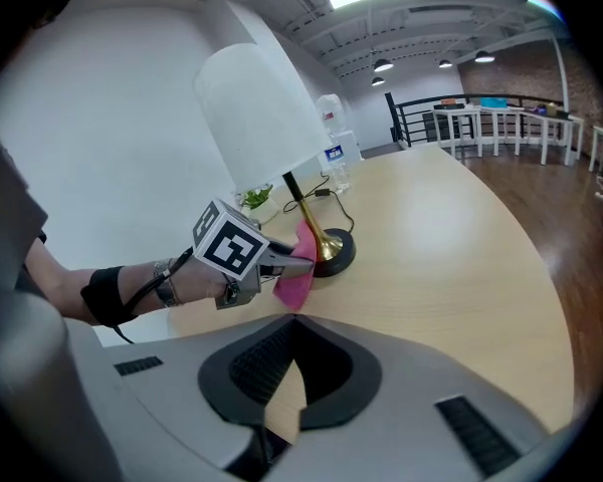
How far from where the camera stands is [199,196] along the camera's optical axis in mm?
625

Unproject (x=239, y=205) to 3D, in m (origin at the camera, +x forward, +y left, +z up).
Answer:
(0.595, 0.260, 0.150)

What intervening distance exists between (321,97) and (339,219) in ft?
5.82

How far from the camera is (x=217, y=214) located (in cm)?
15.6

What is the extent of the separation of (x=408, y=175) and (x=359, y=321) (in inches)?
20.35

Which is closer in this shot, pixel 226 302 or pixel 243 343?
pixel 243 343

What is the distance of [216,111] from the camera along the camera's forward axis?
133mm

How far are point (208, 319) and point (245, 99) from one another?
1.543ft

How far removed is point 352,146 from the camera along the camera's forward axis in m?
1.56

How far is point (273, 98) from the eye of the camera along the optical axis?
12.8cm

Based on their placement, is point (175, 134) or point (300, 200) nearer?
point (300, 200)

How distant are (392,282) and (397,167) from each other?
536mm

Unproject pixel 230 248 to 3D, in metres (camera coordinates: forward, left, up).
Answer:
(0.166, 0.083, -0.009)

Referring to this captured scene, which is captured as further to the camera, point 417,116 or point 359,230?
point 417,116

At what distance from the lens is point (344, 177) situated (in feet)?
1.76

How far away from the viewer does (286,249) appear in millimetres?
295

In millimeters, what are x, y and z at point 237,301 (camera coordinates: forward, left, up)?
(228, 105, -101)

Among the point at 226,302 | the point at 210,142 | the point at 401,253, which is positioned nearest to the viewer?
the point at 226,302

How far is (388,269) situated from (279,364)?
0.24 meters

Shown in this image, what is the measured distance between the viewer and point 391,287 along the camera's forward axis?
0.22 m

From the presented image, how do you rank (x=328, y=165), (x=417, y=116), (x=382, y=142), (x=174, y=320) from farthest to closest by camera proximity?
(x=382, y=142) → (x=417, y=116) → (x=328, y=165) → (x=174, y=320)

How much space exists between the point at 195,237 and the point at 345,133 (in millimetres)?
1938

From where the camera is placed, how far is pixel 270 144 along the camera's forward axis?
0.493 feet
